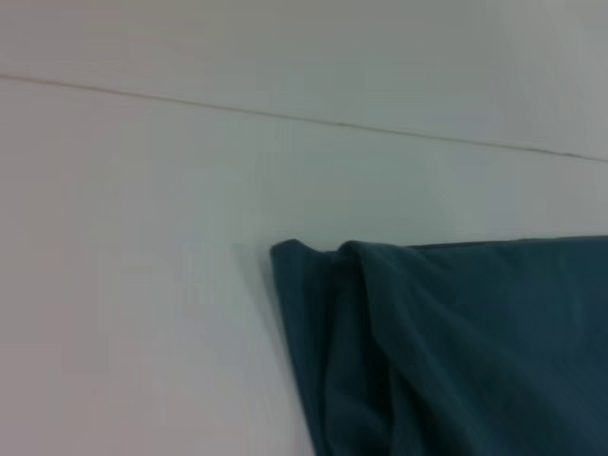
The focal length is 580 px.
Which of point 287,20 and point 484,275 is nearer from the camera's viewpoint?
point 484,275

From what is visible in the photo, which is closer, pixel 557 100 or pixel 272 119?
pixel 272 119

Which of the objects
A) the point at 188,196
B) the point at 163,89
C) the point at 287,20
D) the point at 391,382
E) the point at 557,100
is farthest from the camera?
the point at 557,100

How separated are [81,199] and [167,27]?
14.5 centimetres

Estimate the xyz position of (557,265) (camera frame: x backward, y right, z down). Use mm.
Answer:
(-323, 144, 19)

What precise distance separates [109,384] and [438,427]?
12.8cm

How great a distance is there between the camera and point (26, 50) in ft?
0.959

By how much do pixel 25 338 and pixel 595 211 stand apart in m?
0.334

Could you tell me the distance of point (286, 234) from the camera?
27.4cm

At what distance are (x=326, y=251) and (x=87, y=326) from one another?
0.112 m

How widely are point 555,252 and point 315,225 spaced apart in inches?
5.74

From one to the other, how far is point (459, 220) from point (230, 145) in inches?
5.18

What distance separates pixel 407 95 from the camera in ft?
1.261

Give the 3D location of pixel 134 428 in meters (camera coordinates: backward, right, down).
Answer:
(-0.197, -0.055, 0.067)

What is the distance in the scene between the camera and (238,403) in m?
0.214

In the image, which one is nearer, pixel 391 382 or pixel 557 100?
pixel 391 382

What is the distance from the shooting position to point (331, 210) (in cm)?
29.3

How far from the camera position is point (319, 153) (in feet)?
1.040

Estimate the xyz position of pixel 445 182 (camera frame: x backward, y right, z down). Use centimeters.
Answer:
(-33.8, 8.6, -2.9)

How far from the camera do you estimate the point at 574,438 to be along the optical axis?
250 mm

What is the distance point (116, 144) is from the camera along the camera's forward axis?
0.274m

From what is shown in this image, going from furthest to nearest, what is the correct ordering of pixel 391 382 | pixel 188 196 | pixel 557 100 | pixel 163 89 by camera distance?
pixel 557 100, pixel 163 89, pixel 188 196, pixel 391 382

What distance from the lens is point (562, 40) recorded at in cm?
53.2
